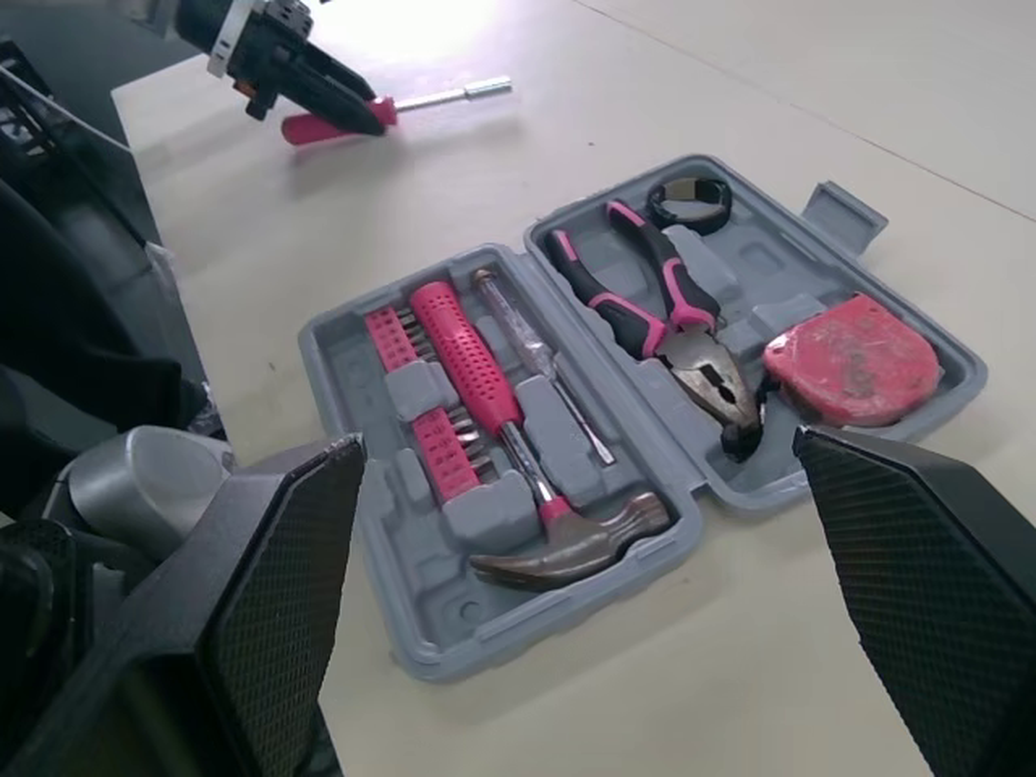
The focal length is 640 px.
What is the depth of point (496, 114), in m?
0.47
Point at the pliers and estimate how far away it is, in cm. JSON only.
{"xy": [682, 340], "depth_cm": 28.9}
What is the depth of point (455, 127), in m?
0.47
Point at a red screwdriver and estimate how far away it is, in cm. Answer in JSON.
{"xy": [300, 128], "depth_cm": 45.8}
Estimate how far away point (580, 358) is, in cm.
29.0
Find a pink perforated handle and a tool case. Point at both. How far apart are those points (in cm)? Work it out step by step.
Pink perforated handle: pixel (470, 363), depth ~ 29.6 cm
Tool case: pixel (779, 267), depth ~ 31.0 cm
Offset in the image plane ~ 15.5 cm
Depth offset = 31.0 - 29.6 = 1.4 cm
Straight-line distance = sqrt(offset in the image plane**2 + depth offset**2) = sqrt(15.5**2 + 1.4**2) = 15.6 cm
